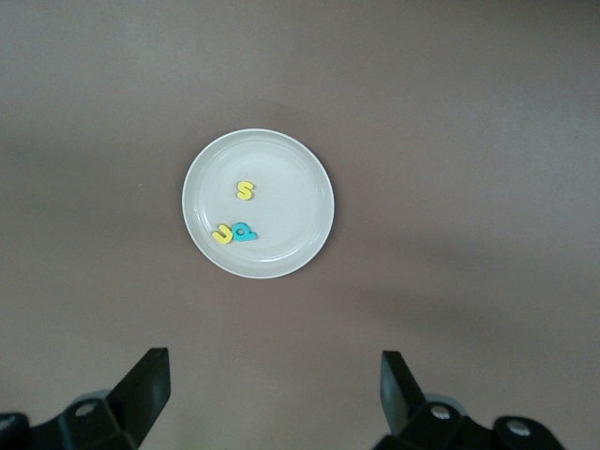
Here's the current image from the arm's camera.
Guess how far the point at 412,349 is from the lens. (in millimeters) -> It's roughly 536 mm from the lens.
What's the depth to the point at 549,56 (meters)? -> That's 0.433 m.
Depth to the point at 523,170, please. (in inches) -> Close to 18.4 in.
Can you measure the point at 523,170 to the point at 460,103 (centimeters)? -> Best guess: 12.1 cm.
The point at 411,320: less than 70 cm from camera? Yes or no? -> yes
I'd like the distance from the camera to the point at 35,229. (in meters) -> Around 0.526 m.
